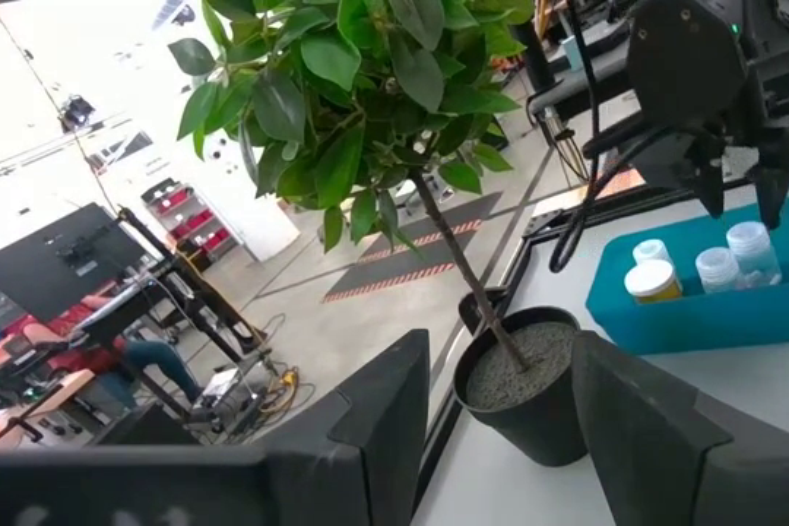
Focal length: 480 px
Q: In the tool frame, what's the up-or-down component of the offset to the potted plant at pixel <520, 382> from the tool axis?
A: 0.167 meters down
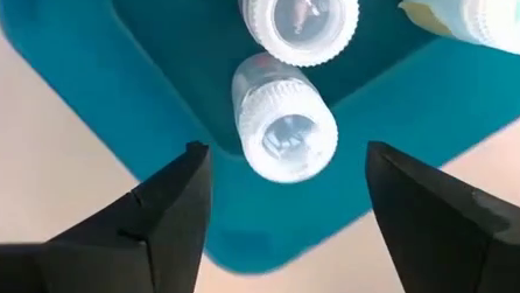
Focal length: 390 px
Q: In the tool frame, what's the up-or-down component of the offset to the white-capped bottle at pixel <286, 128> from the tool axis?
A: 0.003 meters up
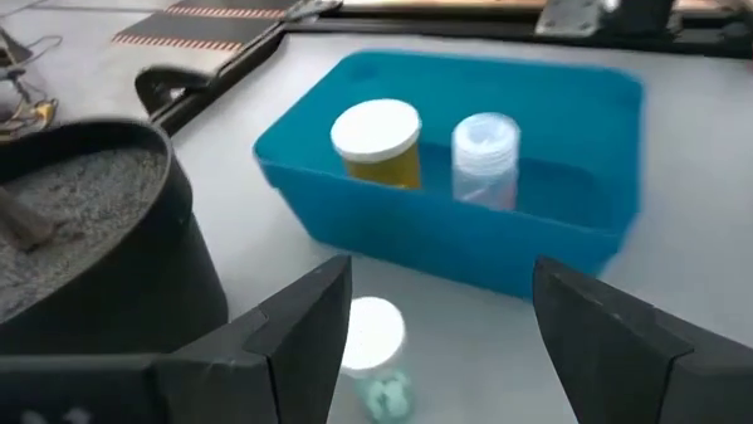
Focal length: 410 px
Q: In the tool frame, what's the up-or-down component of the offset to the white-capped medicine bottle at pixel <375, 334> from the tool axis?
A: 0.032 meters down
